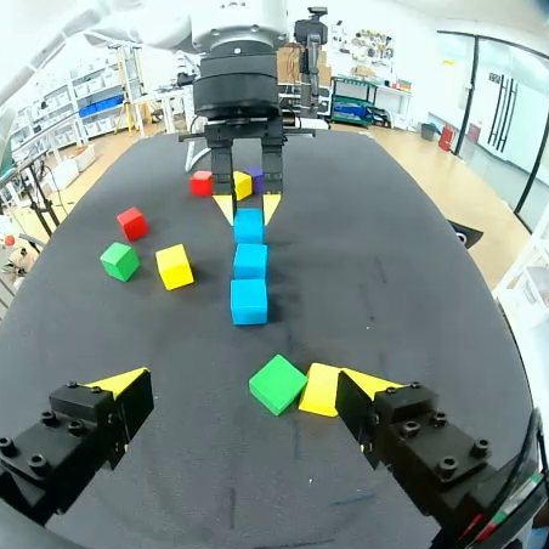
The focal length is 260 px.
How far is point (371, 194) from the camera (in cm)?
37.5
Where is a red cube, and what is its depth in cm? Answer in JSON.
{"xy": [132, 224], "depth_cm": 29.9}
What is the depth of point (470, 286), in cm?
24.8
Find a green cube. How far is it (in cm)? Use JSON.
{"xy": [276, 385], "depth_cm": 16.5}
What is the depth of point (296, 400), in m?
0.18
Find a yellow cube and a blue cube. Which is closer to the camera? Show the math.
Yellow cube: pixel (176, 273), depth ≈ 24.7 cm
Blue cube: pixel (249, 292), depth ≈ 21.7 cm
Comparison: 21.7 < 24.7
Closer to the camera: blue cube
